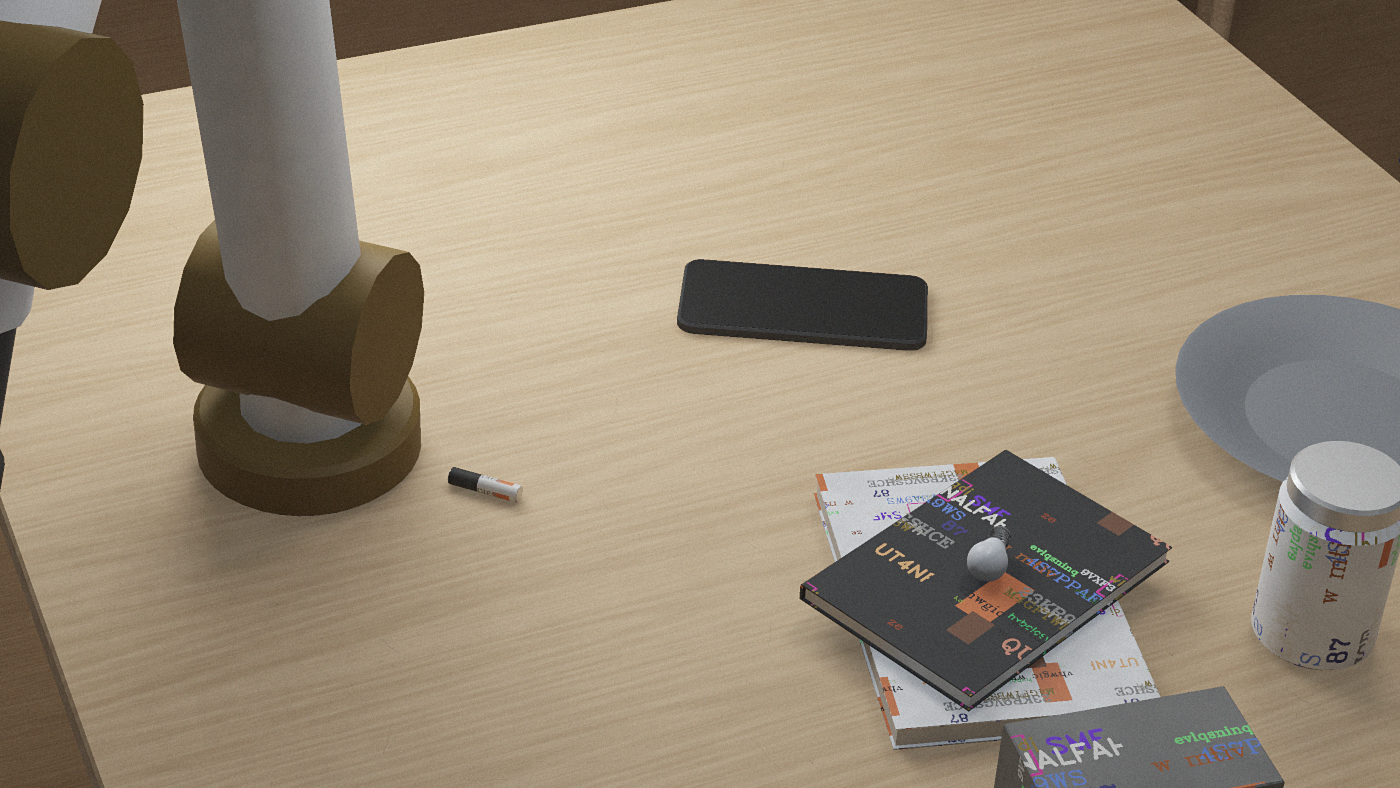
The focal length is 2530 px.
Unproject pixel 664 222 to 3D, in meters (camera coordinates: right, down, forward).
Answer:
(-0.024, -0.117, 1.722)

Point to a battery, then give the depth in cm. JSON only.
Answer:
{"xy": [485, 484], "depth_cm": 147.4}

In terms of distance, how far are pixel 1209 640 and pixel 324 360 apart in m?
0.51

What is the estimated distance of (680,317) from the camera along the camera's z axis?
1.62 meters

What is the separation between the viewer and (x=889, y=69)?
1.90 meters

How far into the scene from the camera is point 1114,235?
173.1 centimetres

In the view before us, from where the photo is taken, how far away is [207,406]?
4.857 feet

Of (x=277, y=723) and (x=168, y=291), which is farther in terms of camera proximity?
(x=168, y=291)

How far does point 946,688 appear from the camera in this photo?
1.34 metres

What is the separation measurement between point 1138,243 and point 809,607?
45.1 cm

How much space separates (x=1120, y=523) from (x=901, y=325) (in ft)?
0.80

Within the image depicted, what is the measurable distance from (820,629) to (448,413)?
0.29m

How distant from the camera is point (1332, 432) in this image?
1.55 meters

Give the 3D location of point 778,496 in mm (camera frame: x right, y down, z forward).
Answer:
(46, 60, 1490)

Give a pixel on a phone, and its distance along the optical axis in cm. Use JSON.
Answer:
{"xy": [803, 304], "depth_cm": 163.5}

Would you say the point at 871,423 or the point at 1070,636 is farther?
the point at 871,423

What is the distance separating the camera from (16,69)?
3.108 ft

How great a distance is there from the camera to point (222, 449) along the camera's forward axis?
1.45 m

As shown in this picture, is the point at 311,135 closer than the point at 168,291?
Yes
